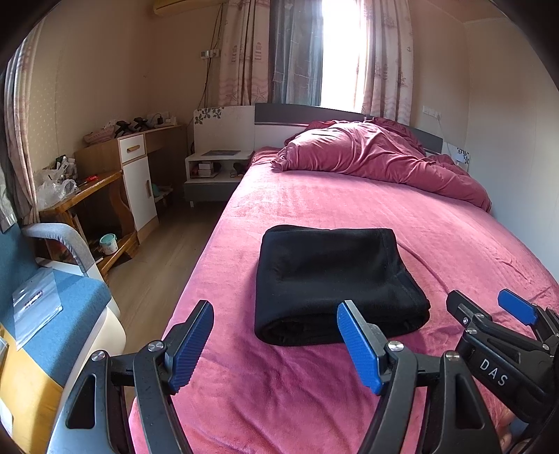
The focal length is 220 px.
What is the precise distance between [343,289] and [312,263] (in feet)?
0.250

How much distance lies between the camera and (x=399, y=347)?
69mm

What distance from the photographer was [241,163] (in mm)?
1686

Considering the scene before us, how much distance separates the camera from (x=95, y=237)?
3.501 ft

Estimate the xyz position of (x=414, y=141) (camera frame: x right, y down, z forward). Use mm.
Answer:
(1346, -979, 1560)

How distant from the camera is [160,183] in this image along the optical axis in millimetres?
1960

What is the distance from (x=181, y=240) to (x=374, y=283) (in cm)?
134.0

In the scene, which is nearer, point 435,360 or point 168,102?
point 435,360

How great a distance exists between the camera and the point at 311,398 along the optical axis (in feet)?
0.746

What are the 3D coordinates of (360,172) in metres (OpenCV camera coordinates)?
(0.485, -0.401, 1.098)

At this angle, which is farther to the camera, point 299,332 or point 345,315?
point 299,332

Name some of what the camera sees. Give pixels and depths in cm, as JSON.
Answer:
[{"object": "pink bed", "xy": [454, 238], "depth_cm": 59.0}]

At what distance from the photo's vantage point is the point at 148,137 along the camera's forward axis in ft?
4.246

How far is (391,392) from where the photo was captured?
0.157ft

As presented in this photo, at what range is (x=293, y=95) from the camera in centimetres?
159.0

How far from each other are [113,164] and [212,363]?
134.5 centimetres

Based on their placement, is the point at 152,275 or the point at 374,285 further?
the point at 152,275

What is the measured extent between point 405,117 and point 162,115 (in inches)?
94.37
